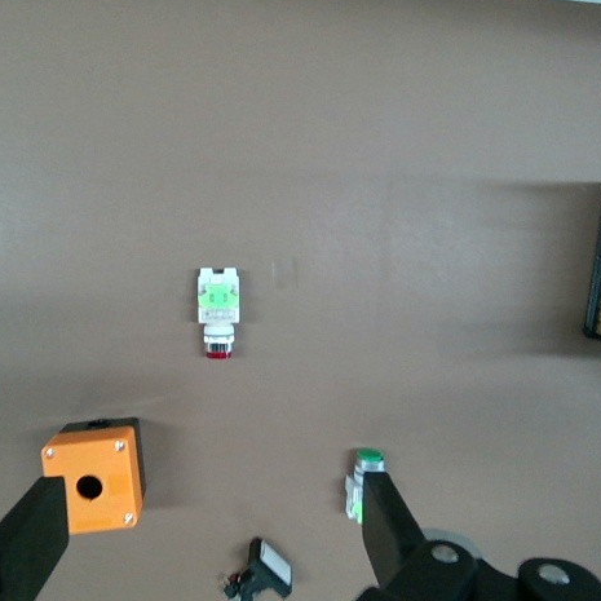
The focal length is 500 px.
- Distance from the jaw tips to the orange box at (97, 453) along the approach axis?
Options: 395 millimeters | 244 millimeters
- 244 millimeters
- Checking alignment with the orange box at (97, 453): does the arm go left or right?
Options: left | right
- left
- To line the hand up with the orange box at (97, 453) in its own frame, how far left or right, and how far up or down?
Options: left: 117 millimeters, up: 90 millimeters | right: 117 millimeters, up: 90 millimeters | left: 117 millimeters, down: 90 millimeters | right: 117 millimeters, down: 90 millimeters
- left: 117 millimeters, down: 90 millimeters
